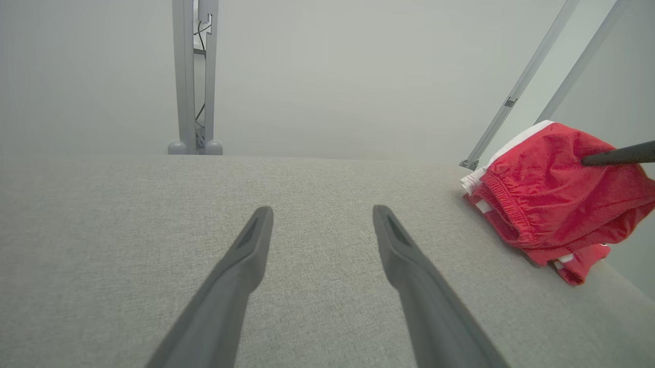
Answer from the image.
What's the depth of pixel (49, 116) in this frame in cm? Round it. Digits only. 42
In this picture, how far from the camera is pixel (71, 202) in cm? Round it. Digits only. 20
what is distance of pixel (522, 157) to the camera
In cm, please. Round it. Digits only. 32
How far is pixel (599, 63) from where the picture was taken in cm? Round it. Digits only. 69
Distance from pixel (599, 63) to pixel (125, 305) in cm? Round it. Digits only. 115
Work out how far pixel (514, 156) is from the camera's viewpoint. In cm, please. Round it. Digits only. 32
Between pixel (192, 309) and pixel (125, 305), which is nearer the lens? pixel (192, 309)
